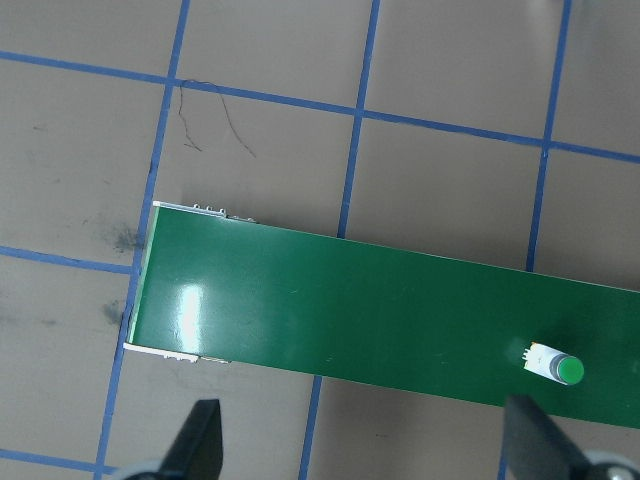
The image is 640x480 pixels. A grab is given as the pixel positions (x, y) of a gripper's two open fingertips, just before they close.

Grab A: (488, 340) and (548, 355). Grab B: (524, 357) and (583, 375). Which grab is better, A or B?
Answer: B

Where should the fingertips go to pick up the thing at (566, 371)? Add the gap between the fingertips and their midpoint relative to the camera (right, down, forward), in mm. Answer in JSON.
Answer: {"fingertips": [[524, 379], [584, 349]], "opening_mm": 70, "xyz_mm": [232, 129, 468]}

